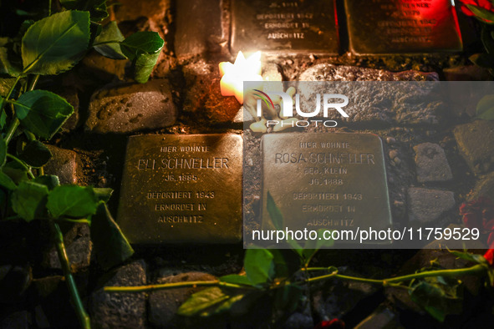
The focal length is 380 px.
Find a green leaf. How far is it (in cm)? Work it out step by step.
Pixel: (56, 43)
Endpoints: (23, 70), (89, 17)
Size in the image = √((89 − 23)² + (70 − 17)²) = 85 px
True size ≈ 5.1 cm
Depth = focal length × true size / size in the image = 380 × 5.1 / 85 = 22.8 cm
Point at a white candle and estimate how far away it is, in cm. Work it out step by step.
Pixel: (239, 74)
Endpoints: (221, 94), (260, 52)
Size in the image = √((260 − 221)² + (94 − 52)²) = 57 px
True size ≈ 5.4 cm
Depth = focal length × true size / size in the image = 380 × 5.4 / 57 = 36.0 cm
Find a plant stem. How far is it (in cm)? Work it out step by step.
Pixel: (308, 280)
Endpoints: (104, 287), (482, 270)
Size in the image = √((482 − 104)² + (287 − 270)²) = 378 px
True size ≈ 23.9 cm
Depth = focal length × true size / size in the image = 380 × 23.9 / 378 = 24.0 cm
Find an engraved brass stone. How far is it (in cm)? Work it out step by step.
Pixel: (327, 181)
Endpoints: (263, 166), (387, 194)
Size in the image = √((387 − 263)² + (194 − 166)²) = 127 px
True size ≈ 10.7 cm
Depth = focal length × true size / size in the image = 380 × 10.7 / 127 = 32.0 cm
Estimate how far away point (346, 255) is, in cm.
31.8
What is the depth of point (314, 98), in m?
0.37
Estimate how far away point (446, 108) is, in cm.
36.7
